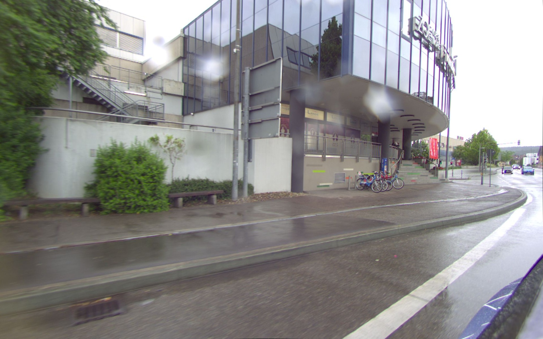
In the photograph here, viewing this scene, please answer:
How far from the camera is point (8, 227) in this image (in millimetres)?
5948

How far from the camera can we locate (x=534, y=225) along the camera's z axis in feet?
24.7

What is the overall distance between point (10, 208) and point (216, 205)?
18.1ft

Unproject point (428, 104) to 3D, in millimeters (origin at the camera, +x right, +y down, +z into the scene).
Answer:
(9618, -3571, 16807)

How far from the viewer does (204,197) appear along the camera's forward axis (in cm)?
1075

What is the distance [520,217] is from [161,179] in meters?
11.5

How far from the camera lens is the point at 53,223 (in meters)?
6.37

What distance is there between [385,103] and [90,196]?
15860mm

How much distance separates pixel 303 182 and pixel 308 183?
3.22ft

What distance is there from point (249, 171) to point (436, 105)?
42.3ft

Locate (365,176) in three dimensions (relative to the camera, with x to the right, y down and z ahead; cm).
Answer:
(550, 53, 1583)

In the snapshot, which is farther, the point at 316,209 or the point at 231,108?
the point at 231,108

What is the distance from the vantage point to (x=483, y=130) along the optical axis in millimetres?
65938

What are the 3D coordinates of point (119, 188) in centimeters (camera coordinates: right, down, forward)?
(-420, 60, 795)

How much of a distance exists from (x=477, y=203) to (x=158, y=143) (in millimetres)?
12486

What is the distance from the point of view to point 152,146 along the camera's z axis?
32.9 ft

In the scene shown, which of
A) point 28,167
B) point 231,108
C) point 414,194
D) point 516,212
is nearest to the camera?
point 28,167

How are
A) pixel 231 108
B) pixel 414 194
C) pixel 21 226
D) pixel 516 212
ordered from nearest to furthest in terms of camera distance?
pixel 21 226, pixel 516 212, pixel 414 194, pixel 231 108

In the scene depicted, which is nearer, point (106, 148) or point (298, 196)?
point (106, 148)

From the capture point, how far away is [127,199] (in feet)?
26.4

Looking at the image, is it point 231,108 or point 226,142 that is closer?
point 226,142

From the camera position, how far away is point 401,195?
13.7 m

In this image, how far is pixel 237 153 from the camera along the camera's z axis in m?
12.4
